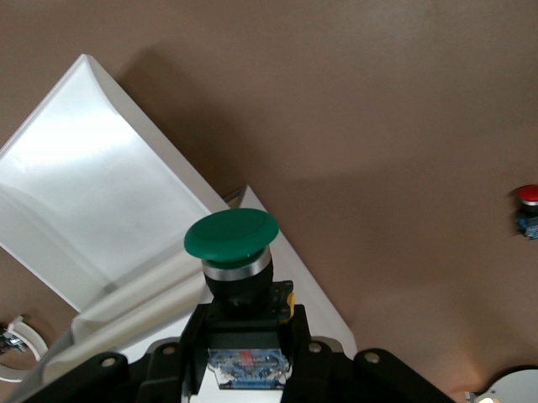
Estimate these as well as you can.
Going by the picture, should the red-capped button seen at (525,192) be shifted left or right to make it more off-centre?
Right.
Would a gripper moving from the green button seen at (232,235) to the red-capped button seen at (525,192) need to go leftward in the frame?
No.
